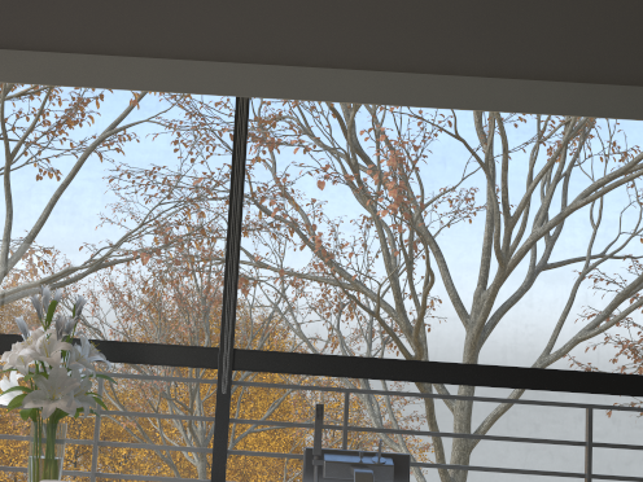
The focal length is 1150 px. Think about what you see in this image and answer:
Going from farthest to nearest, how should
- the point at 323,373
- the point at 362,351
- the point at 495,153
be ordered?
the point at 495,153
the point at 362,351
the point at 323,373

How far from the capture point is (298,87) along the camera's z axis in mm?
5044

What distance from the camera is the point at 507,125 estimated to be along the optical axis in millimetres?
7236

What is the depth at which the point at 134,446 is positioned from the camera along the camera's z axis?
27.2 feet

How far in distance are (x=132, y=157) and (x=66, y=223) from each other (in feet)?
1.93

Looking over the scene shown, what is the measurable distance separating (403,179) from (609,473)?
39.3 ft

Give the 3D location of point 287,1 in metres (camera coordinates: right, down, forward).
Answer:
(-0.15, -1.07, 5.10)

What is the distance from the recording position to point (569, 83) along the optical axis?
5.12 metres

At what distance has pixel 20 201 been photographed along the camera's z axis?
23.3 ft

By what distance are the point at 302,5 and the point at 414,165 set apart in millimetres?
11831

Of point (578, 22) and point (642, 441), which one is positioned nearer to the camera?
point (578, 22)

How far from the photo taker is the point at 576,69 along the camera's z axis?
514 cm

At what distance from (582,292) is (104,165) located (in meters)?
2.99

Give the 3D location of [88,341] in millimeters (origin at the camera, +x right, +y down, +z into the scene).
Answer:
(-1000, 432, 4896)

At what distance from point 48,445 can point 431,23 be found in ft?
8.03

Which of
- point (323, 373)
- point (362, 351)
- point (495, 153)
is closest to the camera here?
point (323, 373)

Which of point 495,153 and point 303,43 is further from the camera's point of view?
point 495,153

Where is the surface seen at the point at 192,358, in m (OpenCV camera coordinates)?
(-0.55, 0.50, 4.91)

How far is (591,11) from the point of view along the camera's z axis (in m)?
5.18

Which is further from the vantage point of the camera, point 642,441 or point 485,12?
point 642,441

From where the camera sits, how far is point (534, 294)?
22.5 feet

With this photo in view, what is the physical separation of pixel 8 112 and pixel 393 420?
1278cm

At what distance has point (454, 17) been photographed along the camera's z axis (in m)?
5.14
